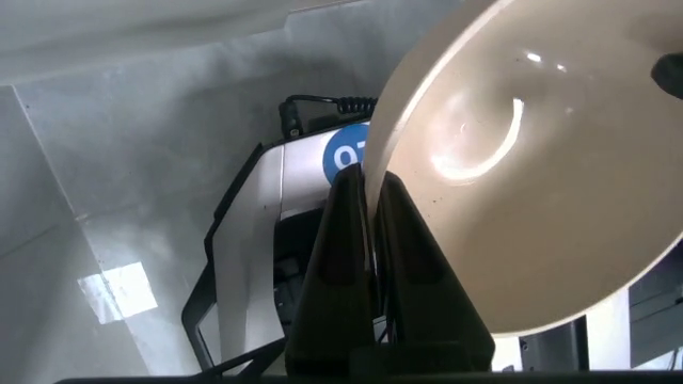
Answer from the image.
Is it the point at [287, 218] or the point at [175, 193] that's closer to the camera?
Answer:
point at [287, 218]
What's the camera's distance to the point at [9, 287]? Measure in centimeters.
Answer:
43.0
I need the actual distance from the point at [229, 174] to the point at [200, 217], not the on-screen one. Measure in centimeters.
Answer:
9.9
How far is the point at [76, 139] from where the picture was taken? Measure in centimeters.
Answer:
55.1
